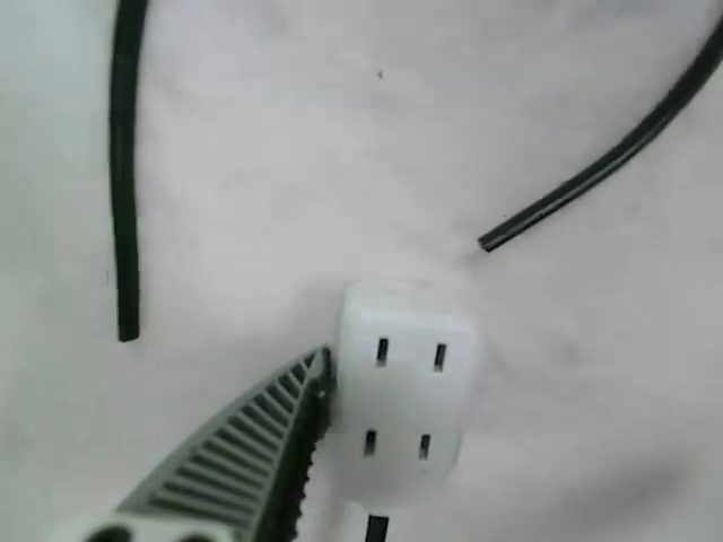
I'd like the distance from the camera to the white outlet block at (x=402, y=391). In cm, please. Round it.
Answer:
11 cm
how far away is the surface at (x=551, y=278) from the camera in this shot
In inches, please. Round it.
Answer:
4 in
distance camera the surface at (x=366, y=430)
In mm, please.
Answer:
118 mm
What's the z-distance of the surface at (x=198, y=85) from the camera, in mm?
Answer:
95 mm
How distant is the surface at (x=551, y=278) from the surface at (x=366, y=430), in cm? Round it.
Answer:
5 cm
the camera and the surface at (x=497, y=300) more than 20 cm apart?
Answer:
No
